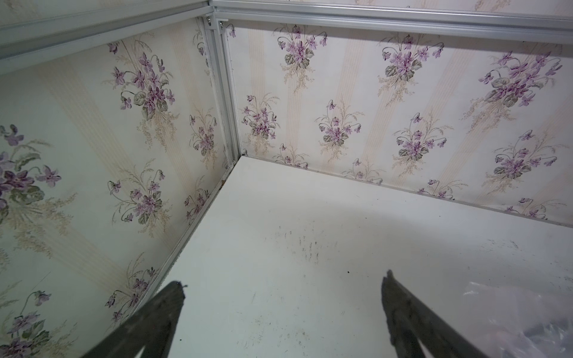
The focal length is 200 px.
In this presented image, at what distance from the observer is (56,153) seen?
24.6cm

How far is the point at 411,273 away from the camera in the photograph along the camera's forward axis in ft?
1.406

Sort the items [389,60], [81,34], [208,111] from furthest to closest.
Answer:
[208,111] > [389,60] > [81,34]

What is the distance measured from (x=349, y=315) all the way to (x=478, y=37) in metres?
0.528

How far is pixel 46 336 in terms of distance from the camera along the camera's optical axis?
27.8 centimetres

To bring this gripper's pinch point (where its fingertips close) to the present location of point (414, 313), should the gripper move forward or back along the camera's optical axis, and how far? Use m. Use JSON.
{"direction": "back", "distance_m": 0.022}

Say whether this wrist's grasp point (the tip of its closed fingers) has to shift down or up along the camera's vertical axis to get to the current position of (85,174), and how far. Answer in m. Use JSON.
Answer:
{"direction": "up", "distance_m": 0.054}

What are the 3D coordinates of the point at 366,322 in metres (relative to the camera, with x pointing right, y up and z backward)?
(0.153, -0.251, -0.367)

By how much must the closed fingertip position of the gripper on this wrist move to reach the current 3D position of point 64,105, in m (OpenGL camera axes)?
(-0.266, 0.131, -0.148)

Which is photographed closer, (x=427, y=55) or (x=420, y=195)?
(x=427, y=55)

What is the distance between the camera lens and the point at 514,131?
456 millimetres

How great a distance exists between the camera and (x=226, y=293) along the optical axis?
15.54 inches

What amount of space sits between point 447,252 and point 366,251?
18.7cm

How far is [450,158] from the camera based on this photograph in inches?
20.76

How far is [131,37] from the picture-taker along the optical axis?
0.982 ft

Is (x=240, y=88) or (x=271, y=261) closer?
(x=271, y=261)

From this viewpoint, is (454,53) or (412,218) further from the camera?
(412,218)

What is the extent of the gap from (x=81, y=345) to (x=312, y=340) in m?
0.381

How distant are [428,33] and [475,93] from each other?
166mm

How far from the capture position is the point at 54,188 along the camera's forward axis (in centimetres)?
25.2

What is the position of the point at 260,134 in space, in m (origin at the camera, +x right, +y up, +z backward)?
(-0.069, 0.124, -0.628)

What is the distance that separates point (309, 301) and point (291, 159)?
388 mm

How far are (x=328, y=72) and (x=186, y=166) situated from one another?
0.399m

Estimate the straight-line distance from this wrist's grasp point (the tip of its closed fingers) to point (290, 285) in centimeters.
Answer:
35.0

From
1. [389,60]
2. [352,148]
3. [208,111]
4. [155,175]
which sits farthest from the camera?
[352,148]

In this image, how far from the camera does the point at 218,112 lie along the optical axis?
0.561 meters

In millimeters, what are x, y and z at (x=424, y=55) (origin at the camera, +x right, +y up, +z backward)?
(293, 235, -416)
